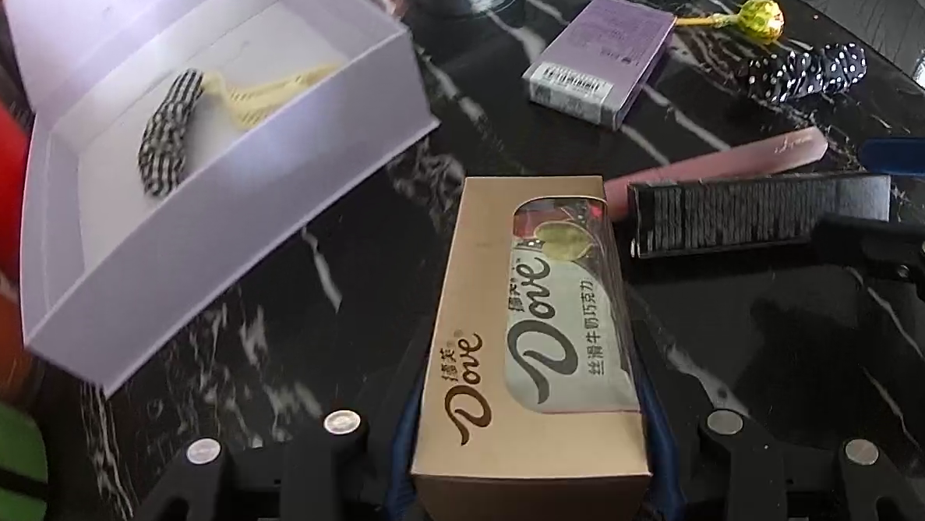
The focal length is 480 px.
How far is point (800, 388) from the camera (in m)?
0.147
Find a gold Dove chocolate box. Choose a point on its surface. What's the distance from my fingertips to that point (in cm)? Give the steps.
Where the fingertips would meet: at (526, 331), depth ≈ 13.1 cm
Gold Dove chocolate box: at (531, 423), depth ≈ 8.3 cm
Forward = object depth − fingertip depth = 8.3 − 13.1 = -4.8 cm
Right of the fingertips ≈ 0.1 cm
Down from the fingertips ≈ 0.5 cm
Distance = √(forward² + right² + down²) = √((-4.8)² + 0.1² + 0.5²) = 4.8 cm
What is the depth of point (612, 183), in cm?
18.8
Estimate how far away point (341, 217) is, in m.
0.202
